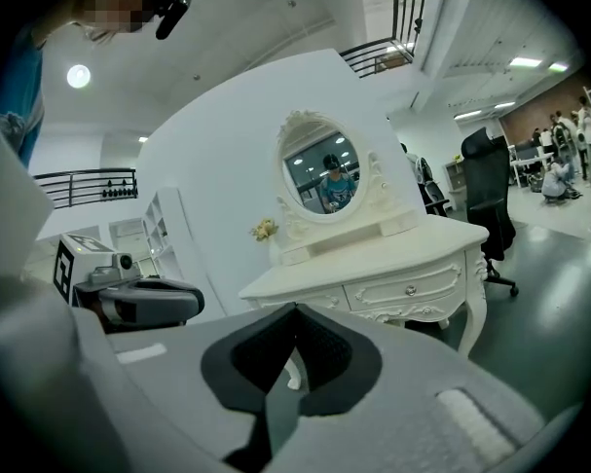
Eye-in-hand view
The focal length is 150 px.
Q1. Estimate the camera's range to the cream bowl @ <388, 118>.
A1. I can't see the cream bowl here.

